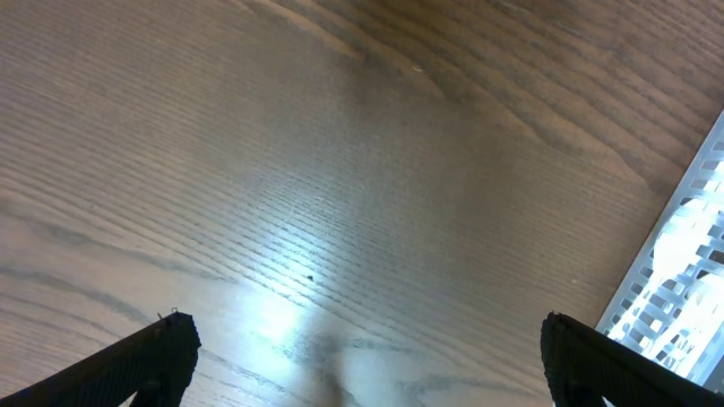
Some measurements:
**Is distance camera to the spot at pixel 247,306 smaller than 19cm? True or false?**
false

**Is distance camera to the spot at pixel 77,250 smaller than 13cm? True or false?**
false

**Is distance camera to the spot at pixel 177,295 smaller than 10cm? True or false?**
false

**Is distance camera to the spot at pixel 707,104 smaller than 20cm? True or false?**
false

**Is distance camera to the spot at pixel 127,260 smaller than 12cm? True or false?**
false

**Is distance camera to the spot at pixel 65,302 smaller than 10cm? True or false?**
false

